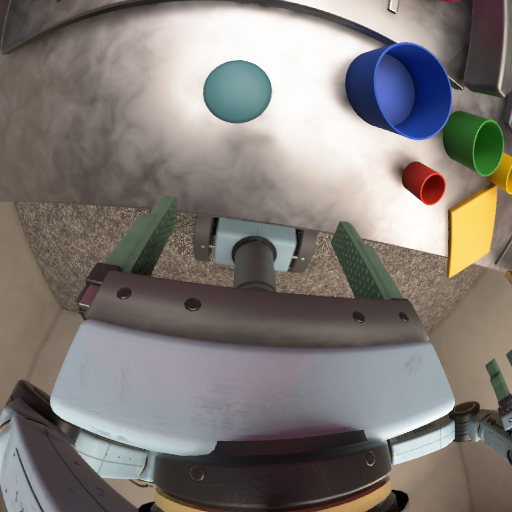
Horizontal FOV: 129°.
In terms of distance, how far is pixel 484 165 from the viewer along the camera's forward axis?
0.811 feet

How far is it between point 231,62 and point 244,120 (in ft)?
0.259

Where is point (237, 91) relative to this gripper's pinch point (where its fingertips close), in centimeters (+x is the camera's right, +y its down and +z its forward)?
(-2.4, -16.9, 6.8)

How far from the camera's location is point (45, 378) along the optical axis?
126.1 centimetres

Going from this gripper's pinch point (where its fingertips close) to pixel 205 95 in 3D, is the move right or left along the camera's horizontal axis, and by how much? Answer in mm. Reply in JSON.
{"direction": "left", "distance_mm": 64}

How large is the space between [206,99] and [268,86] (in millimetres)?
77

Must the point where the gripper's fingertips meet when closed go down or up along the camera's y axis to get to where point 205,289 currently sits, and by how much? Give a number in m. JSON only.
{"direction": "down", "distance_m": 0.034}

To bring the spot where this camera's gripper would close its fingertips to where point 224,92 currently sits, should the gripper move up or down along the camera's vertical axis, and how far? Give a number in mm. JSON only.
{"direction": "up", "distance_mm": 168}

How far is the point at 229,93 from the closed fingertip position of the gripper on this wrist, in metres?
0.184

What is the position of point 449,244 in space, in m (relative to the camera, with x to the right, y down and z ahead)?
(0.474, -0.028, 0.417)

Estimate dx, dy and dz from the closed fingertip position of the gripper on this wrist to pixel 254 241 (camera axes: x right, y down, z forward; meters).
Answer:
(-0.008, -0.034, 0.769)

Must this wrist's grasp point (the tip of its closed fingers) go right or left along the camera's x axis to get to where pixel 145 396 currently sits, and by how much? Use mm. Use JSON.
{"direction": "left", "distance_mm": 25}

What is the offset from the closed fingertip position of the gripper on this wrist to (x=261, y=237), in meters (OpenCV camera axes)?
(0.020, -0.051, 0.774)

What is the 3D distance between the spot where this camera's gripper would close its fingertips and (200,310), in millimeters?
102

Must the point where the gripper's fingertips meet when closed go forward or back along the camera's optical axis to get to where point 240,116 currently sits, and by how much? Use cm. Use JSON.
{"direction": "forward", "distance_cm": 9.1}

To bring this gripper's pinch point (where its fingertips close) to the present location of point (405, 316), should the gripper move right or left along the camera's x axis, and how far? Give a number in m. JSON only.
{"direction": "right", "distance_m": 0.052}

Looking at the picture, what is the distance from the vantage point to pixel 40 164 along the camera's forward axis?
287mm

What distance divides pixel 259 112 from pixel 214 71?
0.078 meters

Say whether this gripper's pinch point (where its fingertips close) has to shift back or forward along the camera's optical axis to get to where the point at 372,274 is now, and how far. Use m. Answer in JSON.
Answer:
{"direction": "back", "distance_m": 0.043}

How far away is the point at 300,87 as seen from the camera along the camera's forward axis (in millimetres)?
256
